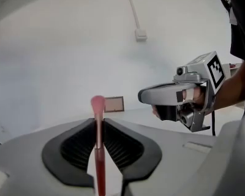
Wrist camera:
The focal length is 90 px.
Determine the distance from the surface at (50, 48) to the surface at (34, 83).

37.9 cm

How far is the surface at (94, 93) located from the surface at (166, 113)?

59.4 cm

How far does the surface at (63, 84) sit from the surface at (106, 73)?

37.7 cm

